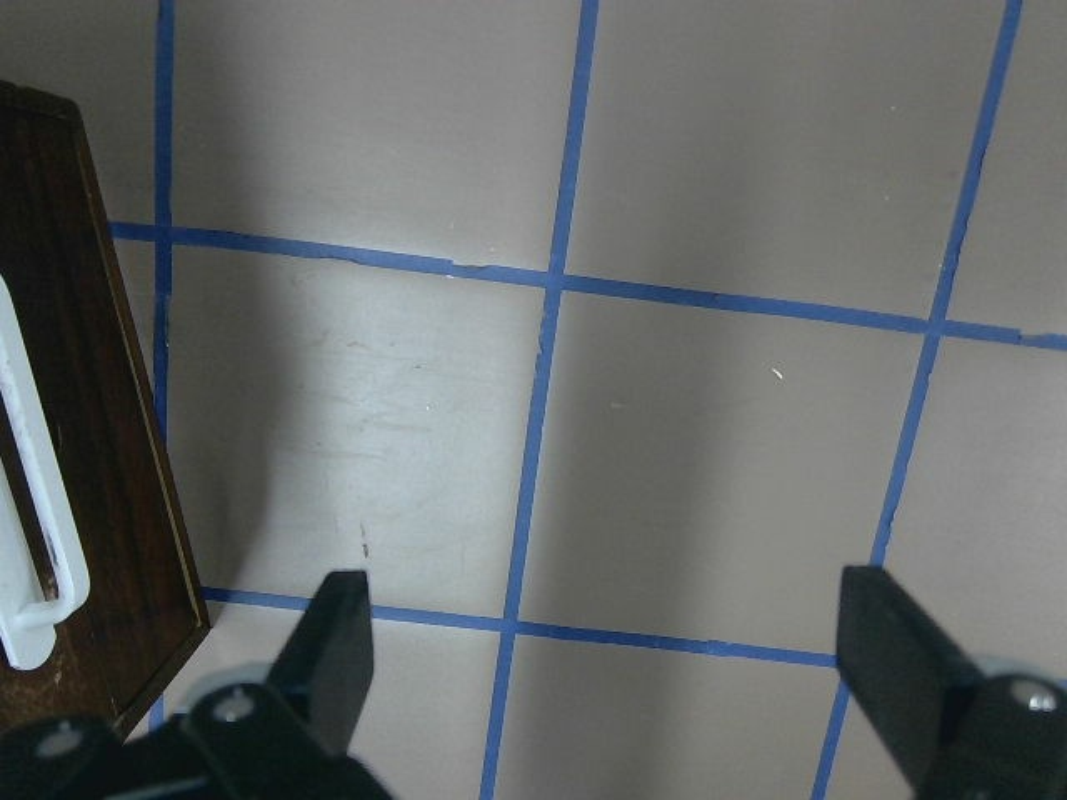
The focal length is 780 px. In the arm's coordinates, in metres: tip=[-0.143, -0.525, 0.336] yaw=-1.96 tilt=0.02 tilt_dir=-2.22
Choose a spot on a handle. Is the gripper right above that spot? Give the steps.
Handle: at (27, 615)
Going straight down, the gripper lands at: (565, 346)
Offset right in the picture ≈ -0.240 m
Offset up in the picture ≈ -0.090 m
Picture right, in the arm's axes = (cos(yaw), sin(yaw)) = (cos(-1.96), sin(-1.96)) = (-0.379, -0.925)
Picture up, in the arm's axes = (-sin(yaw), cos(yaw)) = (0.925, -0.379)
Move = offset right × picture right + offset up × picture up = -0.240 × (-0.379, -0.925) + (-0.090) × (0.925, -0.379) = (0.008, 0.256) m
New position = tip + move = (-0.143, -0.525) + (0.008, 0.256) = (-0.135, -0.269) m
Distance to move = √(0.008² + 0.256²) = 0.256 m
Lined up (within 0.02 m)? 0.256 ≥ 0.02, so no
